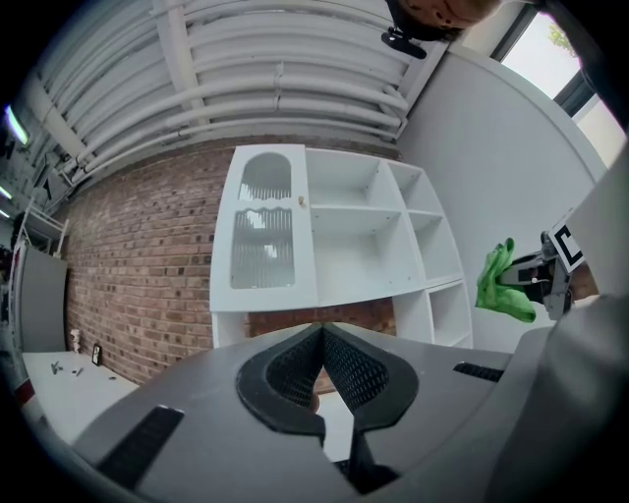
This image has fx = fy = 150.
Depth difference? the surface at (422, 283) vs. the surface at (274, 351). Answer in inches. Just the number.
16.3
Depth difference? the surface at (199, 329) vs. the surface at (241, 271). Answer in inches. Just the number.
6.9
Depth difference? the surface at (411, 215) vs. the surface at (261, 229). Answer in inches. Just the number.
6.4
The surface at (261, 229) is how far from the surface at (241, 271), in inches? Just the number.
5.5
What's the camera depth reading for the surface at (291, 239), in inches? Just the number.
17.3
How far is the surface at (422, 283) to the surface at (291, 239), in inches? Just the number.
19.6
